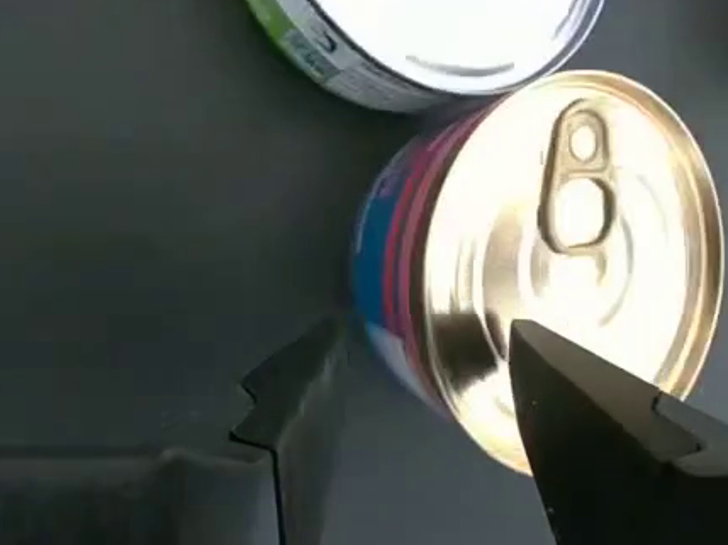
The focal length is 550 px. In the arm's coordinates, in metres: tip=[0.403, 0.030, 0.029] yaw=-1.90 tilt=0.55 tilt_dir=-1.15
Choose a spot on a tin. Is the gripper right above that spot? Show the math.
Tin: at (418, 19)
Where the gripper would land: (438, 334)
Gap right in the picture ~ -0.003 m
Gap up in the picture ~ 0.062 m
Picture right, in the arm's axes = (cos(yaw), sin(yaw)) = (cos(-1.90), sin(-1.90)) = (-0.323, -0.946)
Picture up, in the arm's axes = (-sin(yaw), cos(yaw)) = (0.946, -0.323)
Move = gap right * picture right + gap up * picture up = -0.003 * (-0.323, -0.946) + 0.062 * (0.946, -0.323) = (0.060, -0.017) m
Goal = tip + move = (0.403, 0.030) + (0.060, -0.017) = (0.463, 0.013) m
Length of the move = sqrt(0.060**2 + (-0.017)**2) = 0.062 m
Lined up (within 0.02 m)? 0.062 >= 0.02, so no
